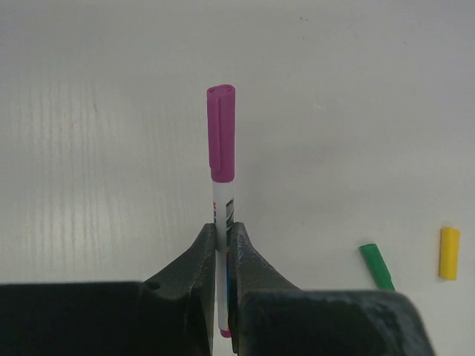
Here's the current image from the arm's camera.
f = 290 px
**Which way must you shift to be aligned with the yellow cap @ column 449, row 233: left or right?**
Right

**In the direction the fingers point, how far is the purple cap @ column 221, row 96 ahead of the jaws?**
2.0 cm

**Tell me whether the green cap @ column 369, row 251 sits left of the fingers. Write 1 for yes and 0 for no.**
0

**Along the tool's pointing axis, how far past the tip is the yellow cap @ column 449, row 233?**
4.2 cm

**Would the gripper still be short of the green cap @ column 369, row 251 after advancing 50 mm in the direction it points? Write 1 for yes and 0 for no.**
0

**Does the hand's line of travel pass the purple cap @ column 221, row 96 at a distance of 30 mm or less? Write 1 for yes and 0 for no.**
0

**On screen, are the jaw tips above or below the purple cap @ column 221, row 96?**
Below

